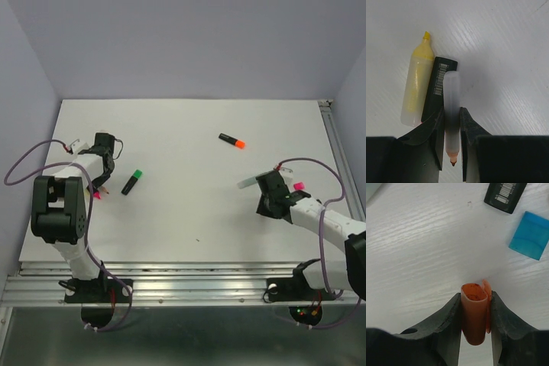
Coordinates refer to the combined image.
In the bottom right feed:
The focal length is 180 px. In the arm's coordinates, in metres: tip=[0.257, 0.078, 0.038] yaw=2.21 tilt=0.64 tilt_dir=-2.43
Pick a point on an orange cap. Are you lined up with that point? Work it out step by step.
Orange cap: pixel (474, 315)
Going straight down, the gripper lands at: (476, 296)
Offset right in the image ≈ 0.000 m
Offset up in the image ≈ -0.003 m
Image right, in the arm's axes = (cos(yaw), sin(yaw)) = (cos(2.21), sin(2.21)) = (-0.597, 0.803)
Image up, in the arm's axes = (-sin(yaw), cos(yaw)) = (-0.803, -0.597)
Move = offset right × image right + offset up × image up = 0.000 × (-0.597, 0.803) + (-0.003) × (-0.803, -0.597) = (0.002, 0.002) m
Goal = tip + move = (0.257, 0.078) + (0.002, 0.002) = (0.259, 0.080) m
Length of the move = √(0.002² + 0.002²) = 0.003 m
Lined up (within 0.02 m)? 0.003 < 0.02, so yes
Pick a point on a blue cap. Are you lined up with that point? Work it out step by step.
Blue cap: pixel (532, 234)
Going straight down, the gripper lands at: (476, 296)
Offset right in the image ≈ 0.043 m
Offset up in the image ≈ 0.050 m
Image right, in the arm's axes = (cos(yaw), sin(yaw)) = (cos(2.21), sin(2.21)) = (-0.597, 0.803)
Image up, in the arm's axes = (-sin(yaw), cos(yaw)) = (-0.803, -0.597)
Move = offset right × image right + offset up × image up = 0.043 × (-0.597, 0.803) + 0.050 × (-0.803, -0.597) = (-0.066, 0.005) m
Goal = tip + move = (0.257, 0.078) + (-0.066, 0.005) = (0.191, 0.083) m
Length of the move = √((-0.066)² + 0.005²) = 0.066 m
Lined up (within 0.02 m)? 0.066 ≥ 0.02, so no
